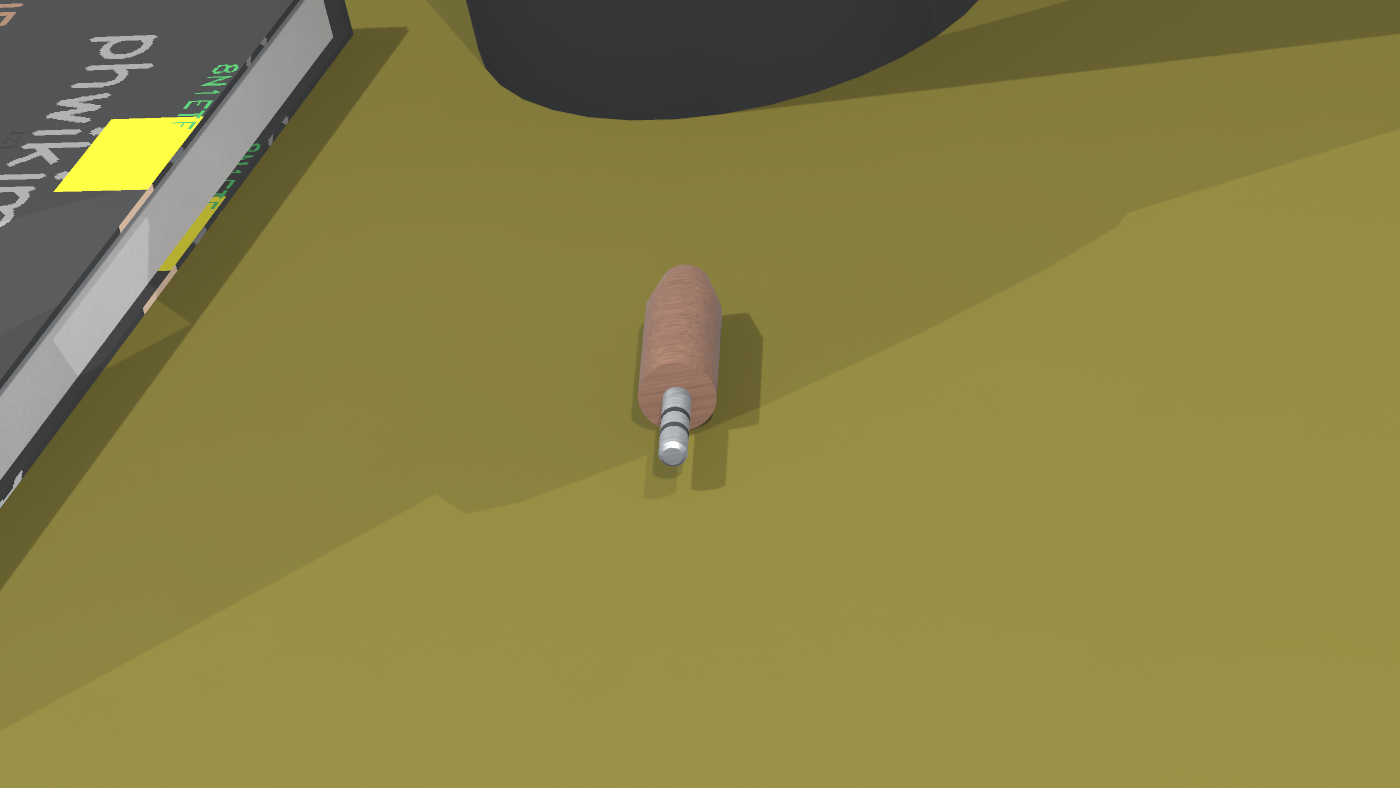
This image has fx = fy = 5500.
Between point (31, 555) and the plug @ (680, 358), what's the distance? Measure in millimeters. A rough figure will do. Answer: 85 millimeters
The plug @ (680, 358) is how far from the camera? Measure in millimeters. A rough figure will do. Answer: 671 millimeters
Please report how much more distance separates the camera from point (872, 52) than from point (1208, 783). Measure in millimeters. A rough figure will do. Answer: 160 millimeters
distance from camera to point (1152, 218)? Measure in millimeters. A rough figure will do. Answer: 697 millimeters
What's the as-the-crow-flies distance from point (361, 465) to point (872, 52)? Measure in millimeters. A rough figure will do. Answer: 107 millimeters
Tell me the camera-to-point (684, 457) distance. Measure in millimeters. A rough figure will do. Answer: 661 millimeters
